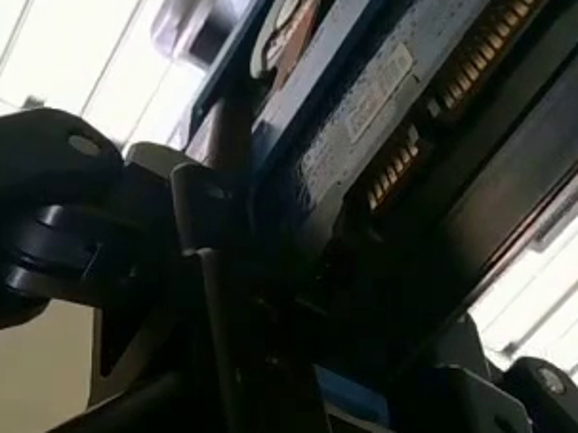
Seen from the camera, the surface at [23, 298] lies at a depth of 0.102 meters.
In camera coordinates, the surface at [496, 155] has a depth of 0.101 meters.
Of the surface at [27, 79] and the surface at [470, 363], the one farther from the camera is the surface at [27, 79].
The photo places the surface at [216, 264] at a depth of 0.097 meters.
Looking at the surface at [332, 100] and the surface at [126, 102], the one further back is the surface at [126, 102].
